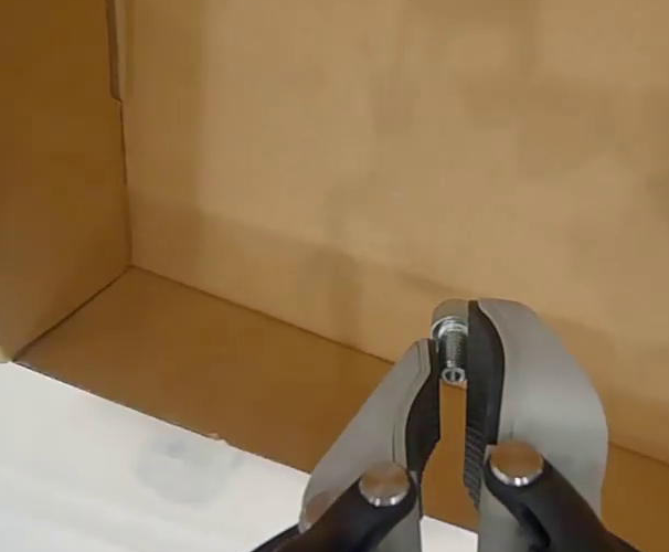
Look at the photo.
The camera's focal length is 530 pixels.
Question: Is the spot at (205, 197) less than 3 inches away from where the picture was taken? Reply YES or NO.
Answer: NO

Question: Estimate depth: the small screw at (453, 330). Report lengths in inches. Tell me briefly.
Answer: The camera is separated from the small screw at (453, 330) by 4.9 inches.

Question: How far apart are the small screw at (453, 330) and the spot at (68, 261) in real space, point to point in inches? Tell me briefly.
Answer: The small screw at (453, 330) and the spot at (68, 261) sit about 5.7 inches from each other.

